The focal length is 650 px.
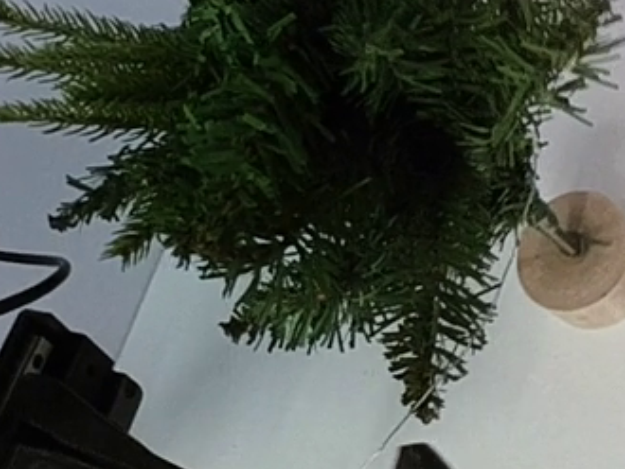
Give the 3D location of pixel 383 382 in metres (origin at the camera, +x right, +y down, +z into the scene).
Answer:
(0.054, 0.111, 0.480)

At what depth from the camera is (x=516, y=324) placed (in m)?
0.425

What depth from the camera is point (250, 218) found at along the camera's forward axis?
0.176 m

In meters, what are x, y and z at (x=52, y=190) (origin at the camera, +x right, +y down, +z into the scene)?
(-0.282, -0.045, 0.668)

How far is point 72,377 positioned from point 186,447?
384 millimetres

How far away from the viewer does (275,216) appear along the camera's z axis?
0.579ft

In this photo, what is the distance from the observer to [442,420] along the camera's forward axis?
0.435 metres

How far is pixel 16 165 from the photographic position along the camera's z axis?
637mm

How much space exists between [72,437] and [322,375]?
1.086ft

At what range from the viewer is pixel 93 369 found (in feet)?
0.864

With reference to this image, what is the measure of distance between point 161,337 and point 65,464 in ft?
1.666

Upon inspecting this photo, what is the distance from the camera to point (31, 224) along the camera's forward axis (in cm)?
65.9

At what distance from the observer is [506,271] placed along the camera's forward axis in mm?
443

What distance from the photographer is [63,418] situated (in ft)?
0.694

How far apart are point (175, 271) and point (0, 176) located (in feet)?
0.728

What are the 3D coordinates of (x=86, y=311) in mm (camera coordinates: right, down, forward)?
(-257, 92, 714)
